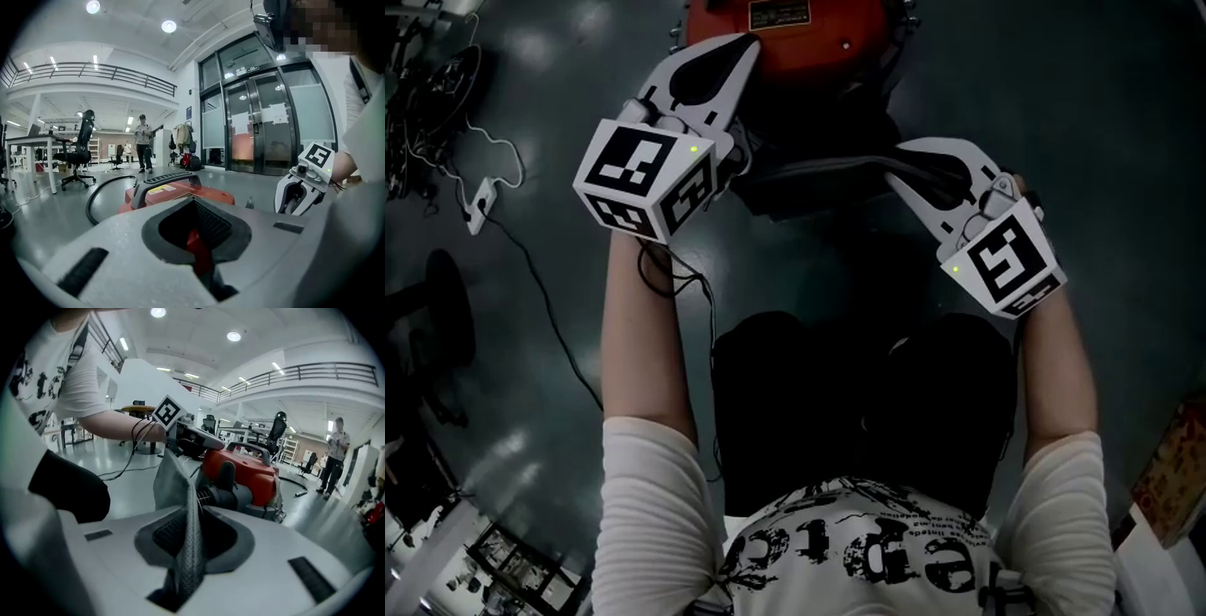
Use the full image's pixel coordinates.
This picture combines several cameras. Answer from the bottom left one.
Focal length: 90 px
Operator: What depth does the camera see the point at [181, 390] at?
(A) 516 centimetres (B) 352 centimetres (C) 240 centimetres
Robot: (B) 352 centimetres
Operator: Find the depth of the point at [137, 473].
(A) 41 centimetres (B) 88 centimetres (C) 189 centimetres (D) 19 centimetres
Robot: (B) 88 centimetres
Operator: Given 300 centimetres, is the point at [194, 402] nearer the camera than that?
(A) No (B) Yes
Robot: (A) No
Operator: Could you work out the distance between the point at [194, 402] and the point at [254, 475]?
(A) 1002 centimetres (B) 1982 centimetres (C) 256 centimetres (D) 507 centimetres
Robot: (D) 507 centimetres
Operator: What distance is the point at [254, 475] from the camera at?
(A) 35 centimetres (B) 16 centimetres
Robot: (B) 16 centimetres
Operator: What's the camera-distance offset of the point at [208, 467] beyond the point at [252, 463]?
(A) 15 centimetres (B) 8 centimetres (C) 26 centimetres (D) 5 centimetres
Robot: (D) 5 centimetres
